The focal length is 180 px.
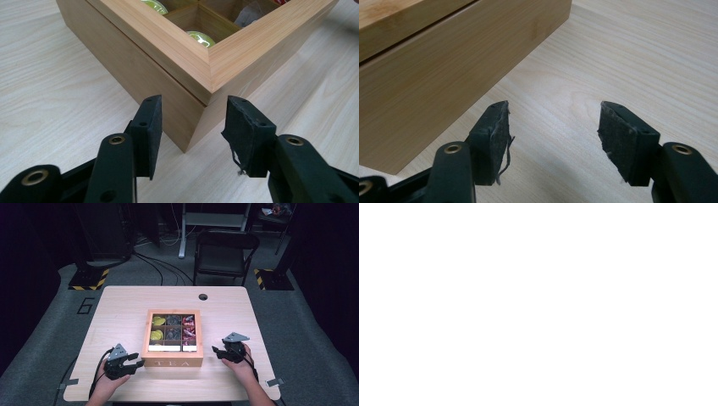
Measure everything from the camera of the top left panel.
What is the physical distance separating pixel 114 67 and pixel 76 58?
65 millimetres

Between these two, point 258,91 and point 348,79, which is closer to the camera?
point 258,91

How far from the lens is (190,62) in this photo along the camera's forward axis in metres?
0.099

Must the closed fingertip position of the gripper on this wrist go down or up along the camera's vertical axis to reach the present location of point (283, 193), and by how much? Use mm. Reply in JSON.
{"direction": "down", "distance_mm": 25}

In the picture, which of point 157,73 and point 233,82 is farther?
point 157,73

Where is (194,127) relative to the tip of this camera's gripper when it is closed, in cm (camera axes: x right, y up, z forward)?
(0.0, -0.9, 0.6)

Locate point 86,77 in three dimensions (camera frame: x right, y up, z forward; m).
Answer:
(-0.099, 0.026, 0.196)

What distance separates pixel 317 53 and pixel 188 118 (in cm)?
25.9

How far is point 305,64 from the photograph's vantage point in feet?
0.820

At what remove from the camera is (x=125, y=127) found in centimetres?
16.8

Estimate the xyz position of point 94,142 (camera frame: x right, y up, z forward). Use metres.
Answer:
(-0.072, -0.035, 0.157)

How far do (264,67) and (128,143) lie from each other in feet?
0.386

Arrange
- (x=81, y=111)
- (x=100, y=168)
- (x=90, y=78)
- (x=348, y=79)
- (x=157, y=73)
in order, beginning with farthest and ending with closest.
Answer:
(x=348, y=79), (x=90, y=78), (x=81, y=111), (x=157, y=73), (x=100, y=168)

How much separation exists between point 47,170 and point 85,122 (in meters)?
0.118

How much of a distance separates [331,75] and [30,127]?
1.138ft

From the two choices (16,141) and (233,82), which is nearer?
(233,82)

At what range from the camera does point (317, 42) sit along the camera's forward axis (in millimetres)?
284

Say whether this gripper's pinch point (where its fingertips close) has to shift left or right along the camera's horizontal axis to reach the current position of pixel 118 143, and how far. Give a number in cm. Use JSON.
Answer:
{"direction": "left", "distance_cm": 3.2}

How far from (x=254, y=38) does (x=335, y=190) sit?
3.82 inches

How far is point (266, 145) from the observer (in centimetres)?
7.4

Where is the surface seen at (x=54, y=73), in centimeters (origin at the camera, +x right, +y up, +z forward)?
(-13.3, 3.0, 19.4)

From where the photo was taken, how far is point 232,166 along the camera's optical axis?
15.9 centimetres

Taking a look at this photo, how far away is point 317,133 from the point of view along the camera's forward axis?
0.618 feet

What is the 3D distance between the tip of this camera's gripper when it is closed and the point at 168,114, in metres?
0.033

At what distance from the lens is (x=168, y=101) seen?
0.422ft

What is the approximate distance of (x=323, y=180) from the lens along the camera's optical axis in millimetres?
51

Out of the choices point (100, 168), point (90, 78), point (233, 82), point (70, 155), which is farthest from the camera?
point (90, 78)
